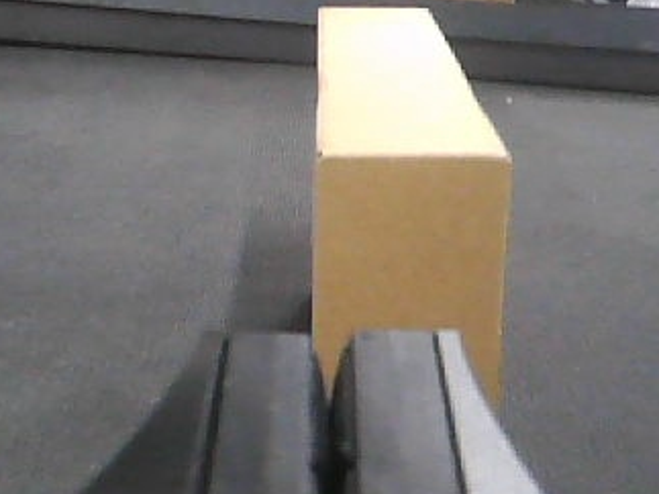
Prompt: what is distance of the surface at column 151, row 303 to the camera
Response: 0.518m

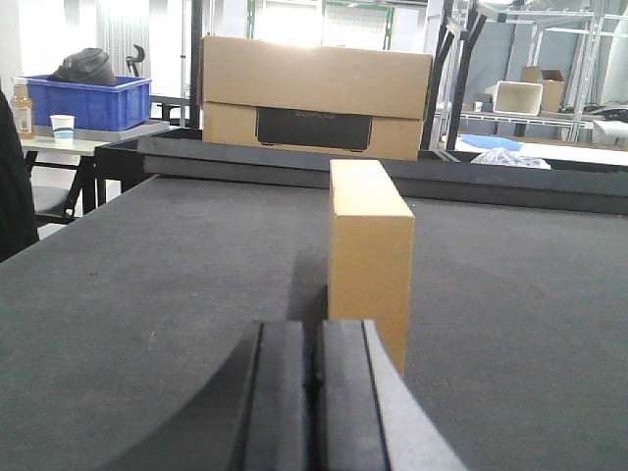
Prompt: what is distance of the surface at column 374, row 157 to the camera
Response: 1.058m

